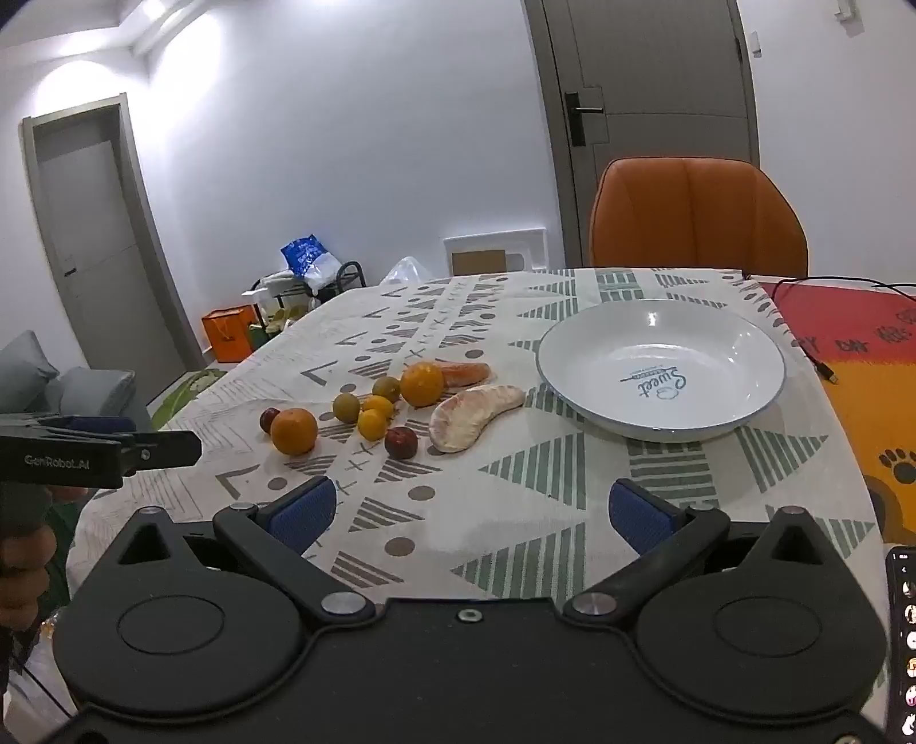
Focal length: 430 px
The peeled pomelo segment at 459,419 measures 3.6 centimetres across.
Looking through the camera, the orange at 293,430 is about 33.3 centimetres away.
The actual distance between the peeled pomelo segment at 459,419 and the orange at 293,430 is close to 13.9 centimetres.
